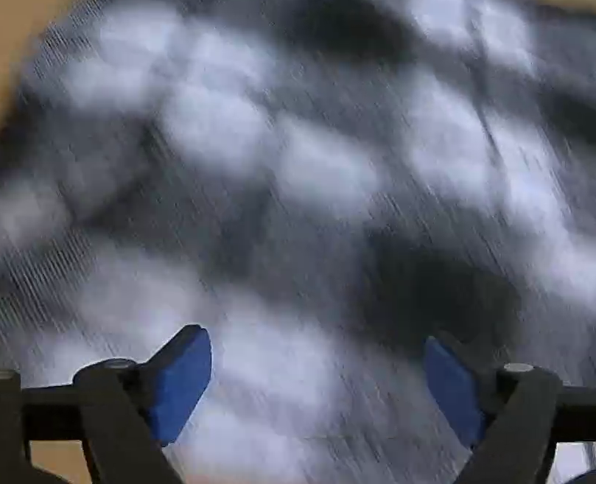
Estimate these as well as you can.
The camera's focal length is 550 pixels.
Q1. Is pixel (15, 453) more than 11 cm from where the picture was taken? Yes or no?
A1. No

Q2. Is it more than 20 cm from the camera to pixel (524, 434)? Yes or no?
A2. No

Q3. distance camera pixel (84, 206)
In cm, please. A rough figure will do. Digits only.
A3. 24

